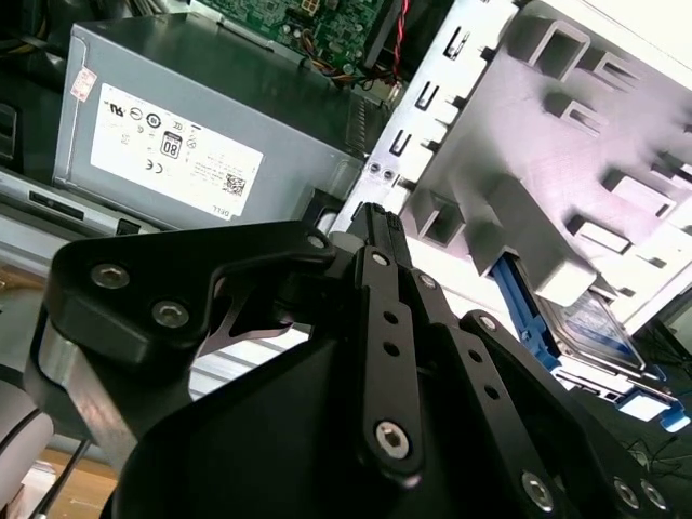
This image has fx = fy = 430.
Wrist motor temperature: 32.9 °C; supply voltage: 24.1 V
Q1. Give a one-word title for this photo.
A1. Disassembly

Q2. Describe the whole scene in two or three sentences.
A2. A black robotic gripper with metal screws reaches over the inside of a desktop computer. A grey metal box with a white label sits at the upper left, near a green circuit board. On the right is a silver metal panel, with a drive held in a blue bracket beside it.

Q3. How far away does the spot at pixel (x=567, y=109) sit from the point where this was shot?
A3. around 31.2 cm

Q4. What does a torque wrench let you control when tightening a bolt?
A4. How tightly it is turned

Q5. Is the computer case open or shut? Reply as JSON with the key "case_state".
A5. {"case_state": "open"}

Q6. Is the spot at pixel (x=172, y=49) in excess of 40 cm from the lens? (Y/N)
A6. N

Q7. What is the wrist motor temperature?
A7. The wrist motor temperature is 32.9 °C.

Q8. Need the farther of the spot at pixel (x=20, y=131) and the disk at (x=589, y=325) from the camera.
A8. the disk at (x=589, y=325)

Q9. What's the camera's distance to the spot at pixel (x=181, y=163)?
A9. around 21.0 cm

